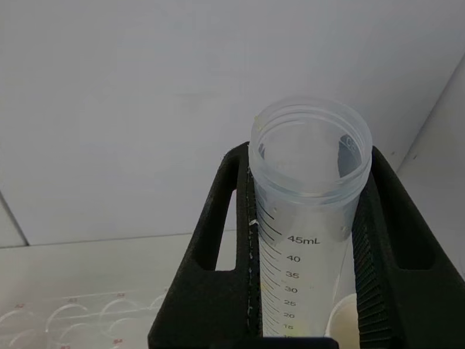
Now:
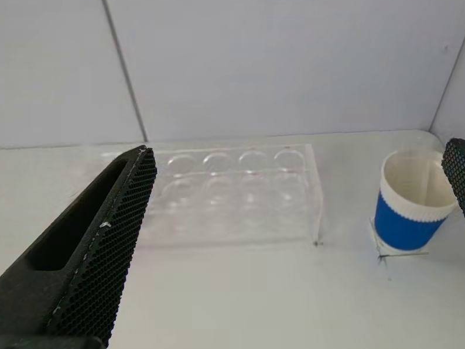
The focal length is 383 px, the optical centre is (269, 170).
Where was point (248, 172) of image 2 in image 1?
hidden
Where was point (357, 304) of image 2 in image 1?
out of view
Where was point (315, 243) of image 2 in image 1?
out of view
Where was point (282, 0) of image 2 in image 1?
[208, 108]
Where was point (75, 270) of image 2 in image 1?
on the gripper
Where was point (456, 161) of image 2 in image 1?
on the gripper
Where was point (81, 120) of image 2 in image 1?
out of view
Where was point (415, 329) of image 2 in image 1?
out of view
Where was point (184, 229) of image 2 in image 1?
out of view
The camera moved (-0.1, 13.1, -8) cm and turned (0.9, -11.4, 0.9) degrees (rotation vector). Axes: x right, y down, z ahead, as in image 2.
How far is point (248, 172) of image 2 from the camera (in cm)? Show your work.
Match in image 1: hidden, so can't triangulate
Estimated depth: about 39.5 cm
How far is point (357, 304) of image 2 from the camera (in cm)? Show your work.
Match in image 1: out of view, so can't triangulate
Estimated depth: about 36.2 cm
